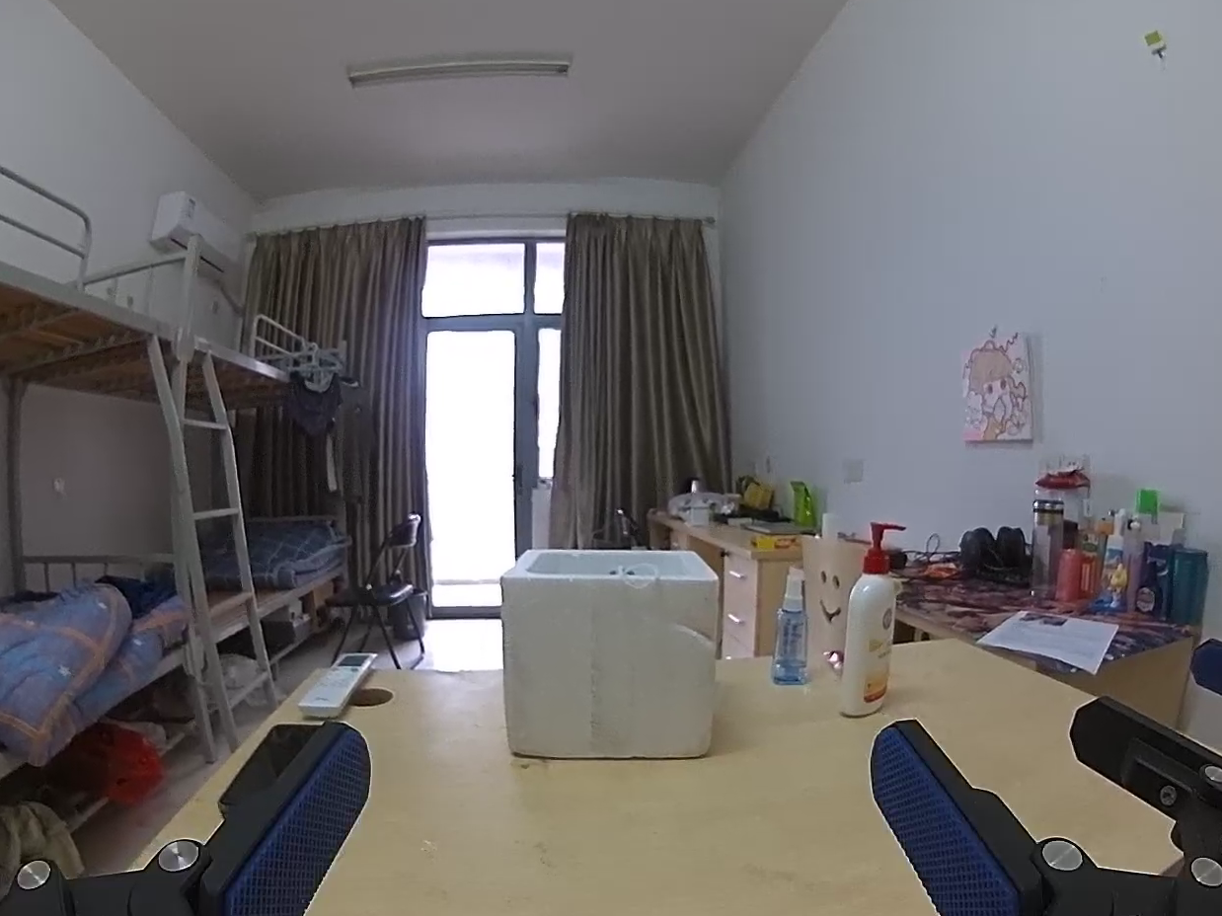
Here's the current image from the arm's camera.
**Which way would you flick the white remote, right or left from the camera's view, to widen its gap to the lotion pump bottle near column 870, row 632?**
left

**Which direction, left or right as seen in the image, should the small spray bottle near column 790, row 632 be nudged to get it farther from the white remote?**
right

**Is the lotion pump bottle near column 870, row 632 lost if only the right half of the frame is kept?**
no

